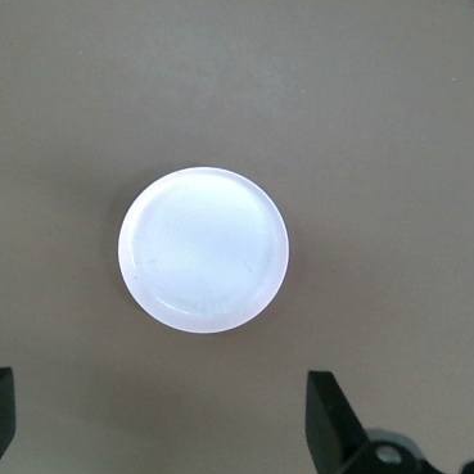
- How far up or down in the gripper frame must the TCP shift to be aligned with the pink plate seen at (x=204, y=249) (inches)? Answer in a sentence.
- The TCP, moving up or down in the end effector's frame to center on the pink plate seen at (x=204, y=249), needs to go 1.5 inches down.
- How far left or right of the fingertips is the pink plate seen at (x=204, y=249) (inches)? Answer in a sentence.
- For the fingers to line up with the pink plate seen at (x=204, y=249), the hand should shift 0.9 inches right.
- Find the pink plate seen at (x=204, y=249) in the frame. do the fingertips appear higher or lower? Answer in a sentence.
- The fingertips are lower in the frame.
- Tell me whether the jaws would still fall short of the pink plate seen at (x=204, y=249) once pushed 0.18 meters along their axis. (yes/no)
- yes
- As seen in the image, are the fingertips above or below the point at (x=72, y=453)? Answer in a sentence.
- The fingertips appear above the point at (x=72, y=453) in the image.
